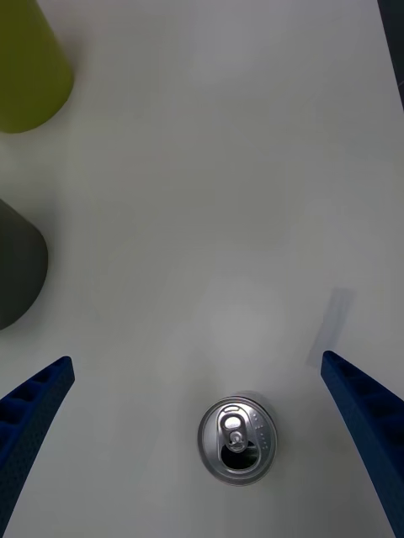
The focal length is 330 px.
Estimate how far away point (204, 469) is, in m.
0.299
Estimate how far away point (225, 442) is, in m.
0.211
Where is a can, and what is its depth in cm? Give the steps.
Location: (237, 440)
Edges: (198, 439), (276, 439)
Size in pixels = 276 - 198 = 78 px
True size ≈ 5.1 cm
Depth = focal length · true size / size in pixels = 330 · 5.1 / 78 = 21.6 cm
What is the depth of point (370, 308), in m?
0.311
